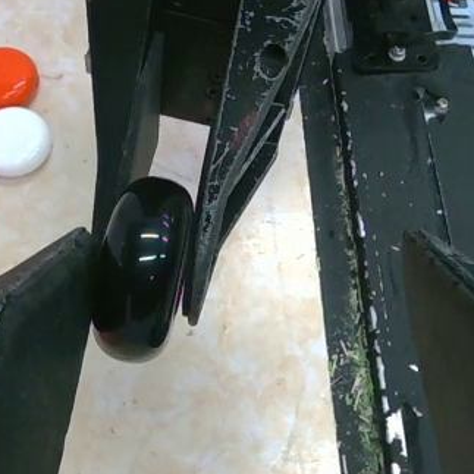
The white disc located at (13, 135) — left of the gripper or not? (Y/N)
Y
0.08 m forward along the gripper axis — would that still leave it short of the white disc located at (13, 135)? (Y/N)
Y
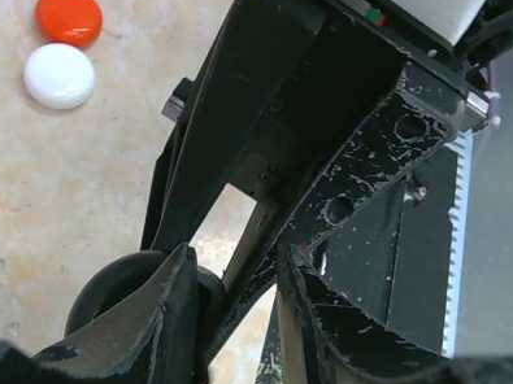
The white disc — left of the gripper or not? (Y/N)
Y
0.16 m forward along the gripper axis — would that still leave it short of the white disc? (Y/N)
Y
